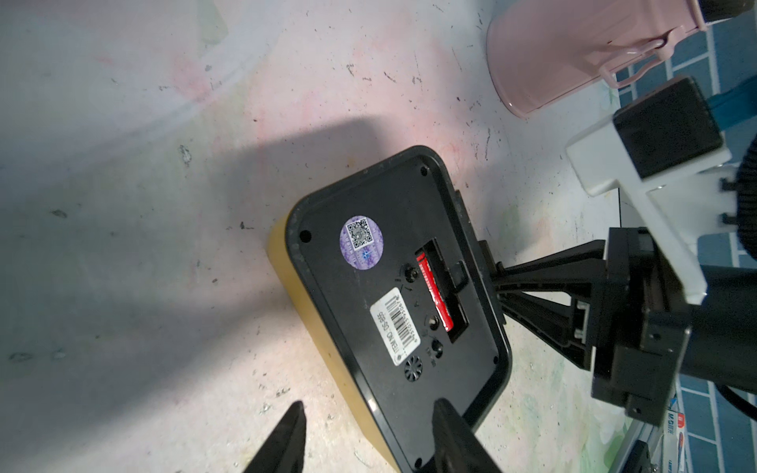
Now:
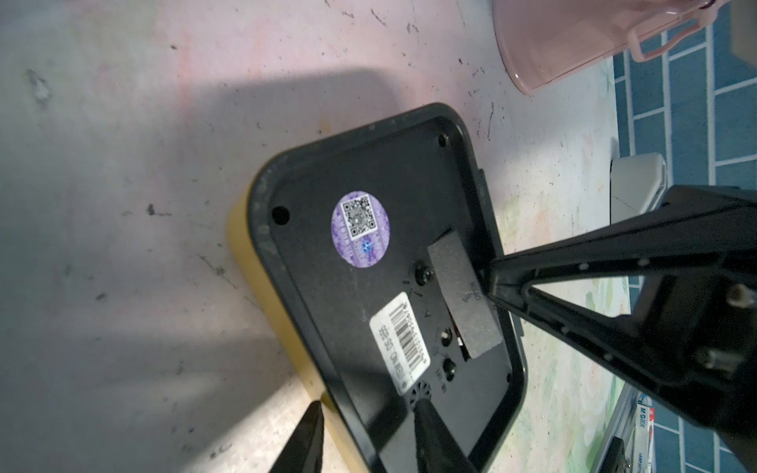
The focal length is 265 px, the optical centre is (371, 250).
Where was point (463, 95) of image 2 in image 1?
[461, 125]
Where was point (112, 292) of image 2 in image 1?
[220, 278]
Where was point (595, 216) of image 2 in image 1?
[601, 221]
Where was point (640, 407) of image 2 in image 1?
[668, 413]
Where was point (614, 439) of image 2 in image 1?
[637, 442]
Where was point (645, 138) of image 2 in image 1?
hidden
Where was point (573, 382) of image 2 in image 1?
[584, 379]
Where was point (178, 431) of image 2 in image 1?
[256, 374]
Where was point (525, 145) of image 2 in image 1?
[522, 161]
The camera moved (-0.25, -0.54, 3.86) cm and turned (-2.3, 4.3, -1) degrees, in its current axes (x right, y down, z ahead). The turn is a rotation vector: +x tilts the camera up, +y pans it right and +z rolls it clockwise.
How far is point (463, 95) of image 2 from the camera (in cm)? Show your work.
In image 1: (461, 125)
Lens distortion: small, but non-square pixels can throw off triangulation
Depth ≈ 17.3 cm
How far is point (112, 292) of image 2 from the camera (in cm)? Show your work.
In image 1: (220, 278)
Lens distortion: small
With the camera's turn undone = (220, 278) rotated by (2.3, -4.3, 1) degrees = (193, 265)
Parallax in x = 193 - 112 = 81 px
Pixels from centre = 193 - 371 = -178 px
Depth = (focal length × move right - pixels from centre × move ahead) / parallax = (265 × (-0.25) - (-178) × 3.86) / 81 = (-66.25 - (-687.08)) / 81 = 620.83 / 81 = 7.7 cm
